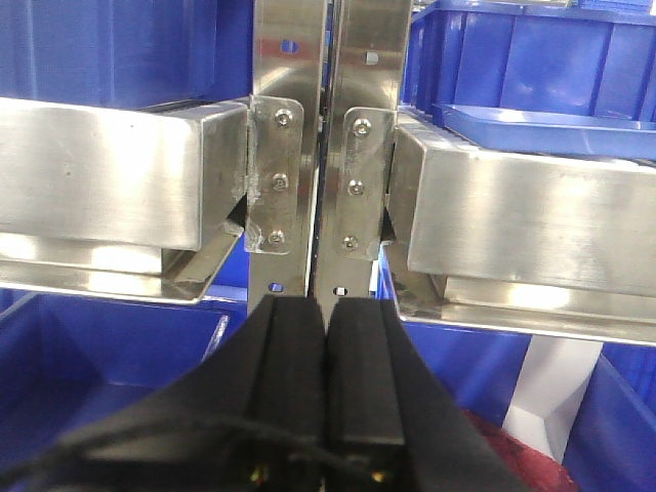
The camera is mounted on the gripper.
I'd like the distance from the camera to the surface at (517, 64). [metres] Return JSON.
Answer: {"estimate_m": 0.700}
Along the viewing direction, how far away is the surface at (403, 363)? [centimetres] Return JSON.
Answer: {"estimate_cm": 9.1}
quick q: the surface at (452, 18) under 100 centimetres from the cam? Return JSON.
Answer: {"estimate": true}
